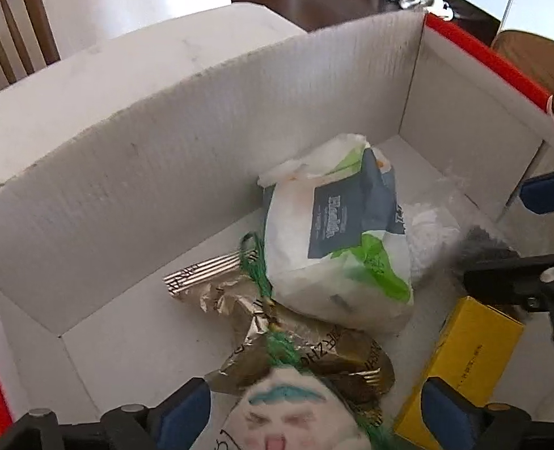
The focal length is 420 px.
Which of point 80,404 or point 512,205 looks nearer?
point 80,404

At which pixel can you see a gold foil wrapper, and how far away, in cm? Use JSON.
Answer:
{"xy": [322, 346], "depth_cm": 18.7}

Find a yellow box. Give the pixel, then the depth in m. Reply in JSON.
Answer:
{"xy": [475, 358], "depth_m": 0.162}

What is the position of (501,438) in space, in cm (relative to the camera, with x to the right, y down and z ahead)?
(4.8, 4.5, 7.3)

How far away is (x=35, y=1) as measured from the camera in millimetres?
760

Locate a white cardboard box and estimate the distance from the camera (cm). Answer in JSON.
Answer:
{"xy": [184, 155], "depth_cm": 20.5}

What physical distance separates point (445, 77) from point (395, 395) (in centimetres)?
18.9

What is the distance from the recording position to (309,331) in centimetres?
18.6

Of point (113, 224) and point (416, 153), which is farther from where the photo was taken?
point (416, 153)

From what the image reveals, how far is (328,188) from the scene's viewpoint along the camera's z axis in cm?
21.6

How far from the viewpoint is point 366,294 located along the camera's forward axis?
171 millimetres

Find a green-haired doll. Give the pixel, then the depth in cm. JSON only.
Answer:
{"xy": [292, 437], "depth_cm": 13.8}

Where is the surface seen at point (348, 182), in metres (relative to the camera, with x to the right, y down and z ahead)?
(0.034, -0.021, 0.203)

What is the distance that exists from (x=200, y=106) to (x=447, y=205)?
6.86 inches

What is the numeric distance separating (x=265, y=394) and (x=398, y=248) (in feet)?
0.267

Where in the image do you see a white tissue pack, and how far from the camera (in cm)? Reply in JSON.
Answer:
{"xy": [337, 240], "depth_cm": 19.2}

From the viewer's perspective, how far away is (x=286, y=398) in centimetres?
14.7

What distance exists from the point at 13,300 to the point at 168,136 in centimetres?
11.1

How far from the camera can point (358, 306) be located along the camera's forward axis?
0.176 m

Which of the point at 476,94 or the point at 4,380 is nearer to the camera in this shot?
the point at 4,380

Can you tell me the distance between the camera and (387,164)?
0.199 metres

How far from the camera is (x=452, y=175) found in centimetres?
27.5
